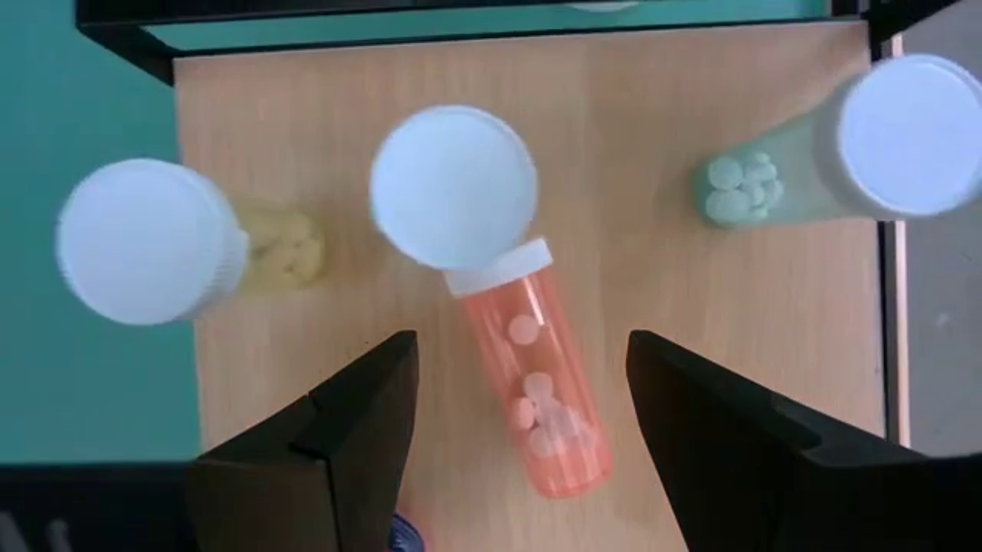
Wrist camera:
If this picture were rotated 180 degrees, would the yellowish bottle located at (154, 243) end up to the right or left of the teal bottle located at (906, 138)? Answer in JSON.
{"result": "right"}
Which vertical edge of the frame is not the closest one to the yellowish bottle located at (154, 243), right or left? Answer in JSON.
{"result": "right"}
